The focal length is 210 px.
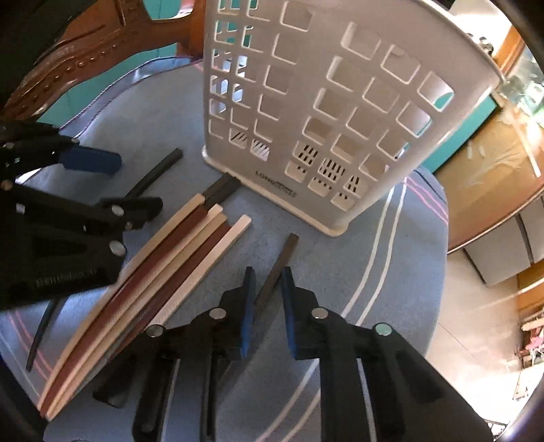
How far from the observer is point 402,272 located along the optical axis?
0.15 m

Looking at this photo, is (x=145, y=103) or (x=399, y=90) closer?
(x=399, y=90)

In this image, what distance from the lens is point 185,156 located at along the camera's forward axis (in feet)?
0.50

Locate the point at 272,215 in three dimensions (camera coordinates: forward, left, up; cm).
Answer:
(14.9, -0.2, 0.4)

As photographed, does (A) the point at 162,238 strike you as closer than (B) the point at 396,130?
No

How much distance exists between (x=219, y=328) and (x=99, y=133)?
0.20 m

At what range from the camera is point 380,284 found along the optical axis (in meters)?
0.14

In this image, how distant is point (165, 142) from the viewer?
0.15m

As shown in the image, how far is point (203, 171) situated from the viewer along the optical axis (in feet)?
0.49

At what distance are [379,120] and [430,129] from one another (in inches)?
1.04

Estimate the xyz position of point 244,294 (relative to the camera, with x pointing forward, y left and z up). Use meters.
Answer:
(0.092, 0.011, -0.034)

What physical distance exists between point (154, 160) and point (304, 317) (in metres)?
0.15

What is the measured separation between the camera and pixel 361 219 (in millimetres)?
164

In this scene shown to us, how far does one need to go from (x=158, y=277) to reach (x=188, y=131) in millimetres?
125

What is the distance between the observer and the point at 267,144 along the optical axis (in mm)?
127

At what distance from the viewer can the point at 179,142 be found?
15.5cm

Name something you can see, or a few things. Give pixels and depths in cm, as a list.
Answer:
- blue striped cloth (391, 255): 15.2 cm
